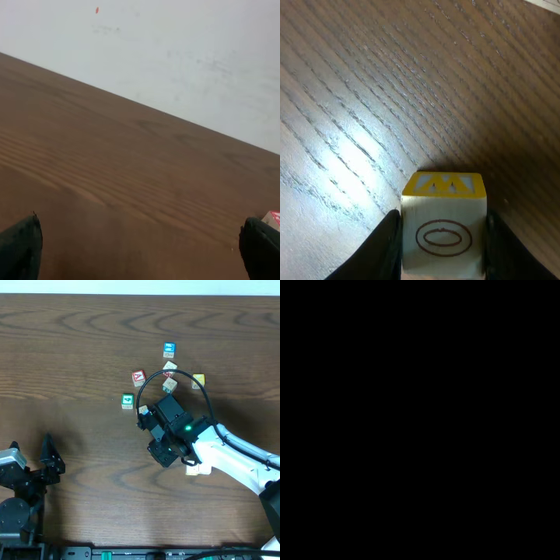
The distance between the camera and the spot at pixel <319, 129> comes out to 5 inches.
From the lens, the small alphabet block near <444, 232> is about 3 inches away.
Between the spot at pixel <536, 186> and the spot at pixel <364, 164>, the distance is 3 inches.
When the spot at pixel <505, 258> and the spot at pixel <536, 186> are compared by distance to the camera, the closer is the spot at pixel <505, 258>.
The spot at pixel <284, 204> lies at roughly 5 inches from the camera.
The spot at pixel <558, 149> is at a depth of 4 inches.
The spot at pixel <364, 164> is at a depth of 5 inches.
